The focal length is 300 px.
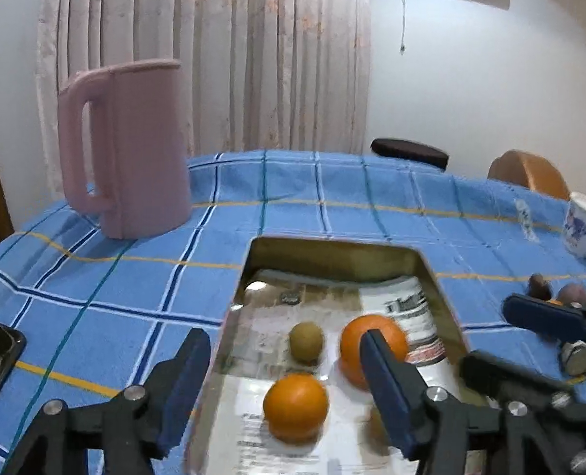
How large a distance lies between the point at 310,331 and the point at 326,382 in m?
0.036

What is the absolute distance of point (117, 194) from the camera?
11.88 inches

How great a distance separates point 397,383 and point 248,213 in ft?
1.121

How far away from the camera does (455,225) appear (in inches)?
15.77

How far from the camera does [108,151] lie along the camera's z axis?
0.281 meters

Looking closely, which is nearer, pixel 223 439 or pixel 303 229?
pixel 223 439

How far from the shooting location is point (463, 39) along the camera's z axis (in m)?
1.786

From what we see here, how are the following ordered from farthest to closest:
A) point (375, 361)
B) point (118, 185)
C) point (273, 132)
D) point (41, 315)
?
point (273, 132)
point (118, 185)
point (41, 315)
point (375, 361)

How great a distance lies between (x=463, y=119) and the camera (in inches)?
83.61

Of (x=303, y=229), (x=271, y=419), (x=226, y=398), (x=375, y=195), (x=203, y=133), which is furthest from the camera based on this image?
(x=203, y=133)

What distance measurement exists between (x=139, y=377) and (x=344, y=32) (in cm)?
237.8

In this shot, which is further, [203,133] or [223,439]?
[203,133]

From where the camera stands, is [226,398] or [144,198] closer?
[226,398]

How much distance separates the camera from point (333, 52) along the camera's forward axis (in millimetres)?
1813

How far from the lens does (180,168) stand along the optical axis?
0.352 meters

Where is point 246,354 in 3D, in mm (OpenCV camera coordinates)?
(-32, 80, 192)

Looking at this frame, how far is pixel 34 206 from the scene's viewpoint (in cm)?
60.2

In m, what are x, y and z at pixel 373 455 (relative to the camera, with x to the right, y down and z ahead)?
(0.047, 0.120, 0.128)

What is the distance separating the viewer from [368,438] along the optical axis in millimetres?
139

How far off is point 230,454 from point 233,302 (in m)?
0.092

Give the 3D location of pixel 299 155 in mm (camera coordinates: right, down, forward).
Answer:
(11, -132, 466)

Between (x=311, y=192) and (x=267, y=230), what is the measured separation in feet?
0.364

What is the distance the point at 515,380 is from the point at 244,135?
4.777ft
